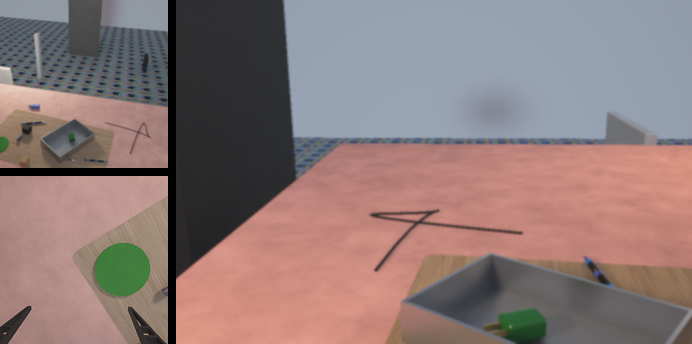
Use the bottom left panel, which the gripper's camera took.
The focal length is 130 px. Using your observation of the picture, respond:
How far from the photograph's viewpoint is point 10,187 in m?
0.219

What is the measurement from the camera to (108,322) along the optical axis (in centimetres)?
25.7

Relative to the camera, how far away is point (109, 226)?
22.0cm

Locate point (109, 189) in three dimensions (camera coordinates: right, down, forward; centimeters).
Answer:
(4.0, -11.1, 20.9)

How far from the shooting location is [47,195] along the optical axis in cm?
21.7

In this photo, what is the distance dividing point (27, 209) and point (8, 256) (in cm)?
8.7

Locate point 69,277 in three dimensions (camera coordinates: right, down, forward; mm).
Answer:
(-25, 31, 243)

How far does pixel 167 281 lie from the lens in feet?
0.757

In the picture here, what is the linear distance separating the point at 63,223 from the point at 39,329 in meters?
0.208

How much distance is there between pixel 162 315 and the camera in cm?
24.5

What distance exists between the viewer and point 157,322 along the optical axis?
0.249 meters

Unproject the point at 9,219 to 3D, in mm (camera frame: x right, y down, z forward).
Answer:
(-121, -67, 229)

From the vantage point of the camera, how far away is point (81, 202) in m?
0.216

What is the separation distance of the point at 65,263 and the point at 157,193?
19.0 centimetres

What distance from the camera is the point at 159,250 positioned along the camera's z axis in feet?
0.724
